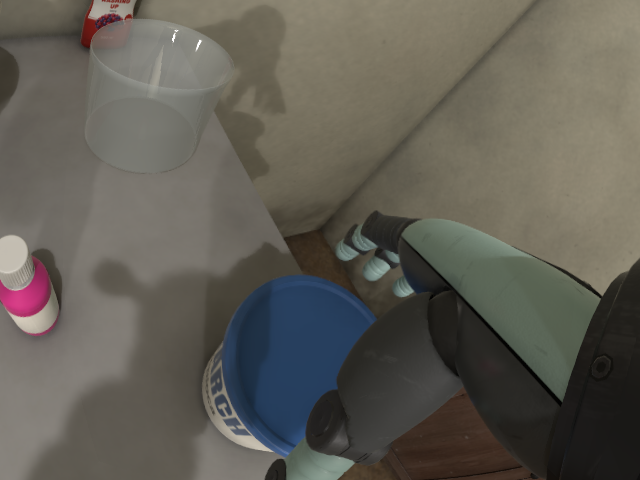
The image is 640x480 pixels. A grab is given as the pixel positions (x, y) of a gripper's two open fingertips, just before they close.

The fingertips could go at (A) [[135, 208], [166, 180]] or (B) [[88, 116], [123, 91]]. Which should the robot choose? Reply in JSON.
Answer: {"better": "B", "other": "misses"}

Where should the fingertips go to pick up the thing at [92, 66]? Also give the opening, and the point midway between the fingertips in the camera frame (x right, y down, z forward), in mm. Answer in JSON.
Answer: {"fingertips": [[80, 108], [117, 87]], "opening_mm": 49, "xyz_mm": [-191, -124, 220]}

